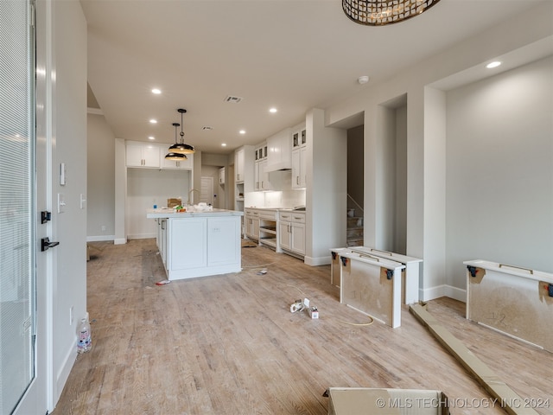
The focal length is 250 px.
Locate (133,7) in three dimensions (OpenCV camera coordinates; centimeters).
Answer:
(-119, -166, 210)

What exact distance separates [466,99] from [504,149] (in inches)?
27.6

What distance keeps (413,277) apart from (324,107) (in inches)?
120

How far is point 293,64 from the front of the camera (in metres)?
2.98

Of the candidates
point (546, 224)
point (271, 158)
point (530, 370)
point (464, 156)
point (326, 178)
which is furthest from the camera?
point (271, 158)

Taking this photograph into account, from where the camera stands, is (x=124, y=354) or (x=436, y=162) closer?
(x=124, y=354)

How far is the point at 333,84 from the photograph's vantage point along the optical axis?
352 centimetres

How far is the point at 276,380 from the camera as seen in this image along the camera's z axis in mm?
1602

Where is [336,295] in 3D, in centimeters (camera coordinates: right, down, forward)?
(72, 106, 305)

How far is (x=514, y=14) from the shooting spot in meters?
2.13

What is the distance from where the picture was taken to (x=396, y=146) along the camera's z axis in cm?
363

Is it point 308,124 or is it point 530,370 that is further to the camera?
point 308,124

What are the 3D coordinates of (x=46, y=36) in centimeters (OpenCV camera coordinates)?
(-120, -89, 132)

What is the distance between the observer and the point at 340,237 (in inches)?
181

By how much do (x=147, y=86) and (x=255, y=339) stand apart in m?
3.55

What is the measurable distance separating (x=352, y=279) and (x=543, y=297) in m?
1.46

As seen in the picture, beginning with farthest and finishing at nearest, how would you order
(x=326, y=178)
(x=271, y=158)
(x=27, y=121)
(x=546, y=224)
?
1. (x=271, y=158)
2. (x=326, y=178)
3. (x=546, y=224)
4. (x=27, y=121)

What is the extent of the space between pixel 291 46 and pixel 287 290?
2.78 m

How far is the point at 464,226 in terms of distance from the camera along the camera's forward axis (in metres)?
2.86

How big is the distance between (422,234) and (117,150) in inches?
273

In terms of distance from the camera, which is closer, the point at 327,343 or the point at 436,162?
the point at 327,343

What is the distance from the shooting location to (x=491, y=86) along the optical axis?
2.62 metres

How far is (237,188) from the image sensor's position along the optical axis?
314 inches
